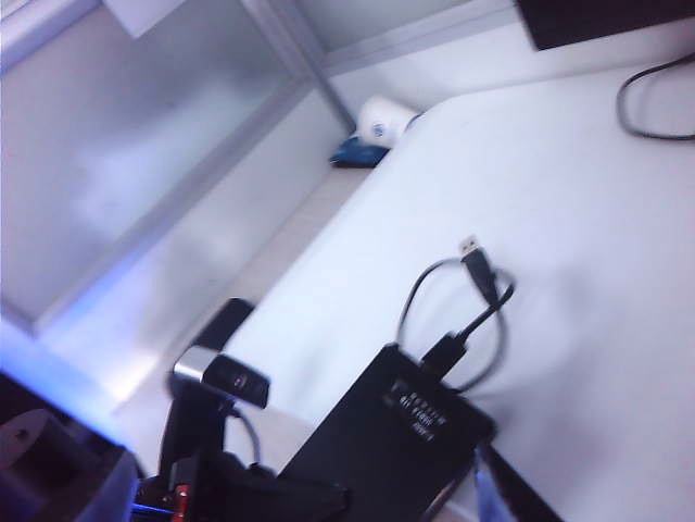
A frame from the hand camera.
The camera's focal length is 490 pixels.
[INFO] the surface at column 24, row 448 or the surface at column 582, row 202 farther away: surface at column 582, row 202
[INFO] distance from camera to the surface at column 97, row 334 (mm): 676
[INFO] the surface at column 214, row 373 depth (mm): 311
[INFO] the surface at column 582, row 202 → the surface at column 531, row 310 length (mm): 109
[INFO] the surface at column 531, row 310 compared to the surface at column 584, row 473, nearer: surface at column 584, row 473
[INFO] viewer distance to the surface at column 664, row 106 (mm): 419
